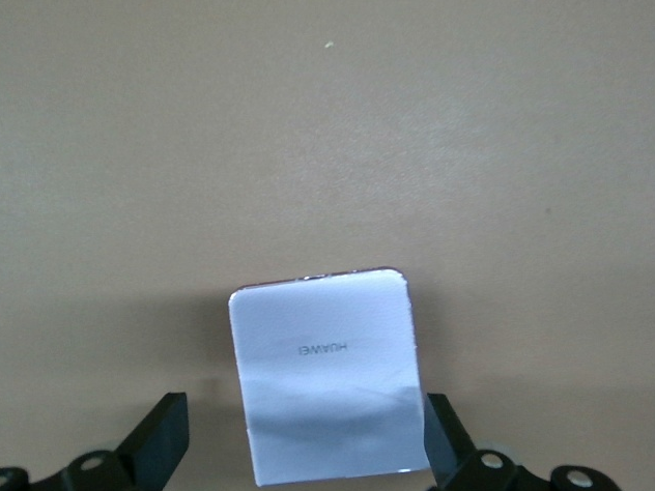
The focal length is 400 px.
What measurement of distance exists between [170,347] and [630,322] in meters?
0.204

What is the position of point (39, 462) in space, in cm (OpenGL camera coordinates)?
(-13.0, -9.8, -18.0)

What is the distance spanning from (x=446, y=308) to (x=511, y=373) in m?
0.041

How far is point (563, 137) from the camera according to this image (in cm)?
17.4

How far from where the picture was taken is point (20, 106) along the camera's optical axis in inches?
6.98

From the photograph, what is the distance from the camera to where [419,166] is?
0.575 feet

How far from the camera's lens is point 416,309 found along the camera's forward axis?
177 mm

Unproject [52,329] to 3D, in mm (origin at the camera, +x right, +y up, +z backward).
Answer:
(-123, -38, -179)

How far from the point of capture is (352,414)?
0.162 m

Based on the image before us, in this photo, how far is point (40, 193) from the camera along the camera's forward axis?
178 mm

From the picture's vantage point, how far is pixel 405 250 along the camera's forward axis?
176mm

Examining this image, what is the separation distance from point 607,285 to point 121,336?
21.7 cm

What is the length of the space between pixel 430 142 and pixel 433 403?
0.350ft

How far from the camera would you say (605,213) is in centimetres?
17.4

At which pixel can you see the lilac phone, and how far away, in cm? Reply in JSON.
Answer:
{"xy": [326, 376], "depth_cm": 16.2}
